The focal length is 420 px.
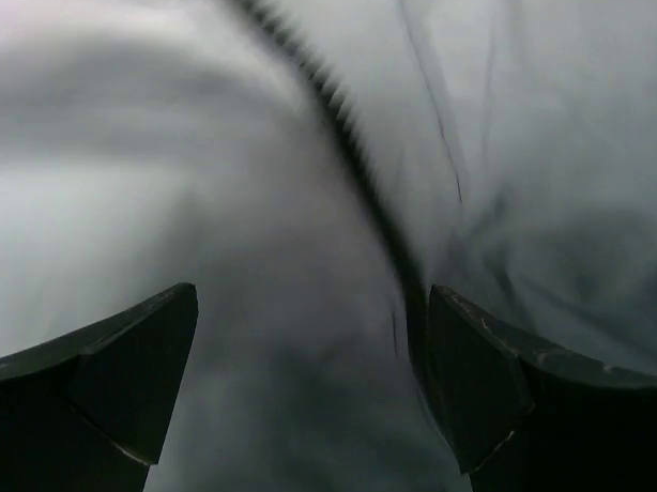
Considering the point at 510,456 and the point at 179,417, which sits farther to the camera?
the point at 179,417

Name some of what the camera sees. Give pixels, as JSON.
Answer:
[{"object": "dark zipper", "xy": [345, 114]}]

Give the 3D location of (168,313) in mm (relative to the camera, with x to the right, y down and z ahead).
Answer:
(-47, 20, 124)

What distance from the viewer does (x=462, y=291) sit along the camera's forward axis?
22.2 cm

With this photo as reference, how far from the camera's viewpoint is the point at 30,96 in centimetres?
15.5

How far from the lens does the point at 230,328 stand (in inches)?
8.79

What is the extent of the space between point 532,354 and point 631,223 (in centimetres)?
15.8

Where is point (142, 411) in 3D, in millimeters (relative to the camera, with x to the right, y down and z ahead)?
(-48, 43, 107)

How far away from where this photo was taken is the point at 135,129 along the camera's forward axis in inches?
6.57

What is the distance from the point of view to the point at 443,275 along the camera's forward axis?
0.715ft

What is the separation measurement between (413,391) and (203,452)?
120 mm

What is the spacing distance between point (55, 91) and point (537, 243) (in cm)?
22.4

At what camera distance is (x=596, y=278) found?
0.213 metres

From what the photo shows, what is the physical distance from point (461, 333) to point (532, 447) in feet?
0.134

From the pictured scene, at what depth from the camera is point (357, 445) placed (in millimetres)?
237

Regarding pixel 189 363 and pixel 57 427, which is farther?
pixel 189 363

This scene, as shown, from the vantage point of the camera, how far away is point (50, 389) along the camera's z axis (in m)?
0.072

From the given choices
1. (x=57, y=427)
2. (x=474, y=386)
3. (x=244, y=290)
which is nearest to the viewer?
(x=57, y=427)
